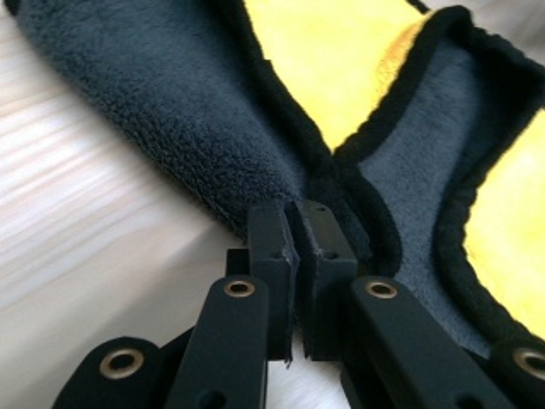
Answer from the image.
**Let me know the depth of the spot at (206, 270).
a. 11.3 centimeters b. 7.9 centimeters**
a. 11.3 centimeters

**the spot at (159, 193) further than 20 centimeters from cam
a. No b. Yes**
a. No

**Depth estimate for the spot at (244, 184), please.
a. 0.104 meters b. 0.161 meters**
a. 0.104 meters

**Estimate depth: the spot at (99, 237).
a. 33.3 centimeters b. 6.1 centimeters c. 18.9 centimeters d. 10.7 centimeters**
d. 10.7 centimeters

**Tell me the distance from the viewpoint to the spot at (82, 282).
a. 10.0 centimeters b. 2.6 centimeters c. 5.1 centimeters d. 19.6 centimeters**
a. 10.0 centimeters

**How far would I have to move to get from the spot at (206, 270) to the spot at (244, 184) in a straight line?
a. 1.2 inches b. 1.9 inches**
a. 1.2 inches

